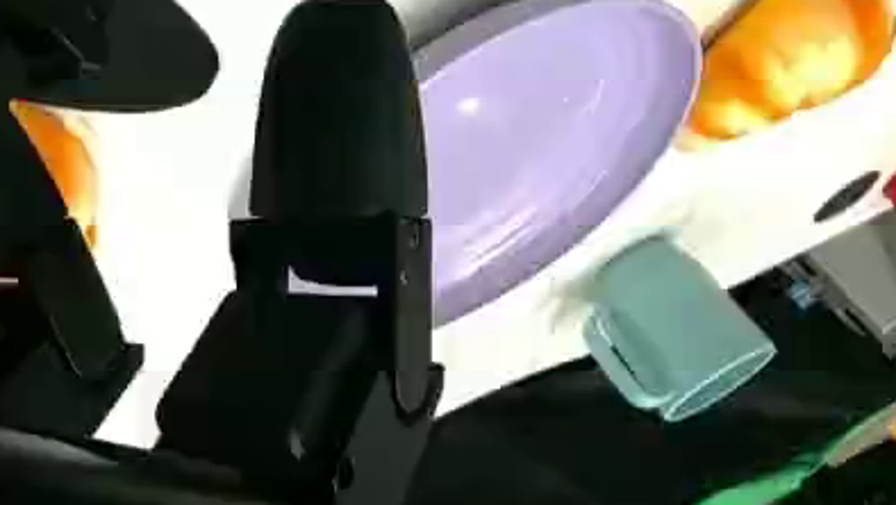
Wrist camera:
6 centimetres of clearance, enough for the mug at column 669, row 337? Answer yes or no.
No
